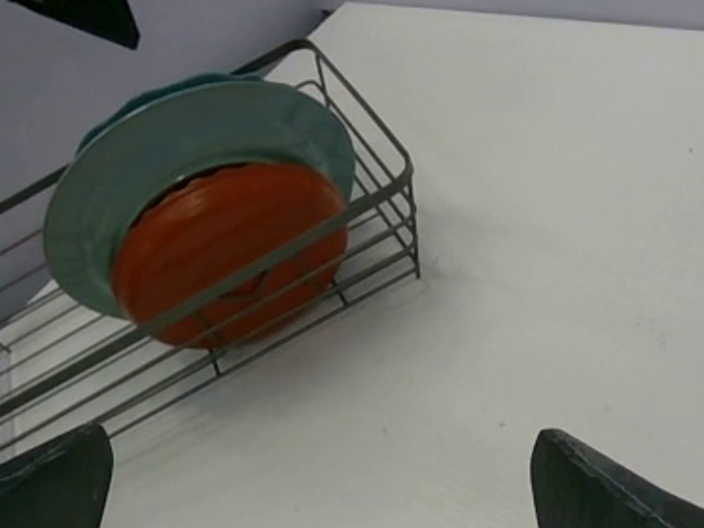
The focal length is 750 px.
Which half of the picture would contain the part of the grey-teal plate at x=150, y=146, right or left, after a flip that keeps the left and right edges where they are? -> Left
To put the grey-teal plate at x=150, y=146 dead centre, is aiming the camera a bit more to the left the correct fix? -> Yes
